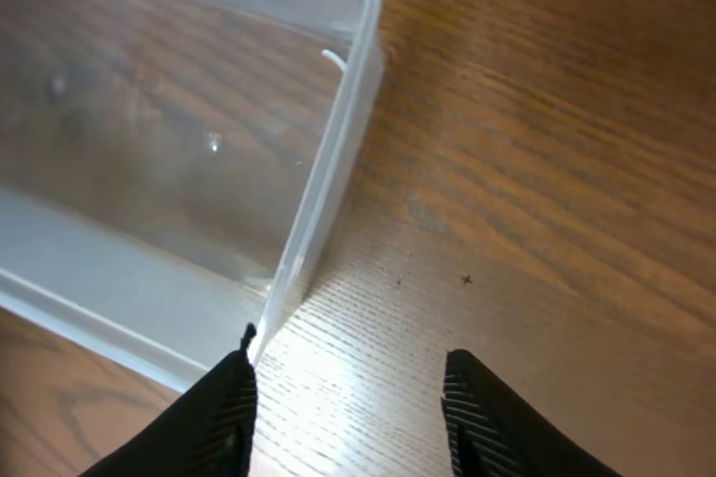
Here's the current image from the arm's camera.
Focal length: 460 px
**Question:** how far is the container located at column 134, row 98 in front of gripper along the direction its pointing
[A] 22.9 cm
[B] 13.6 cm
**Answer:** A

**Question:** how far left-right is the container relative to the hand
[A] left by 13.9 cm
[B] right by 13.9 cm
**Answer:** A

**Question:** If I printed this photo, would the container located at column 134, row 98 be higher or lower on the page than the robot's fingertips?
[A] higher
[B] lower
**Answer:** A

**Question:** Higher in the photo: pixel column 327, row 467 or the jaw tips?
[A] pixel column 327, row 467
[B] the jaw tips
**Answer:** B

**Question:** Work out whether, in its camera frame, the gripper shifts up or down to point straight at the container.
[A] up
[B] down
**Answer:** A

